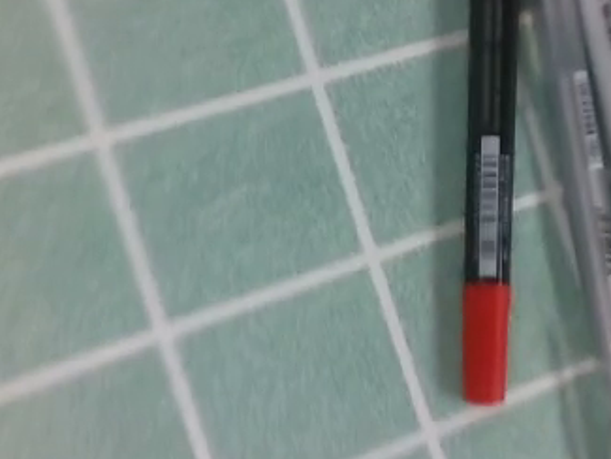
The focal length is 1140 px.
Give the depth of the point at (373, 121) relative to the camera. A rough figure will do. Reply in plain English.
The distance from the camera to the point at (373, 121) is 0.24 m.

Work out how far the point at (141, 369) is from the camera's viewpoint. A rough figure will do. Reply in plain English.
Relative to the camera, the point at (141, 369) sits at a depth of 0.22 m.

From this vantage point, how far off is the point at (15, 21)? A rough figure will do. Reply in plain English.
Measured from the camera, the point at (15, 21) is 0.22 m away.

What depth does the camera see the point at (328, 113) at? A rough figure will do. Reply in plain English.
The point at (328, 113) is at a depth of 0.24 m.

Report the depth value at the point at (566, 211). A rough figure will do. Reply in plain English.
Measured from the camera, the point at (566, 211) is 0.25 m away.

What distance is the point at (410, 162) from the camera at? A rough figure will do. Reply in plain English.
The point at (410, 162) lies at roughly 0.24 m from the camera.

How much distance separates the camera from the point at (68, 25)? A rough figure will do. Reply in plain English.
The distance from the camera to the point at (68, 25) comes out to 0.22 m.

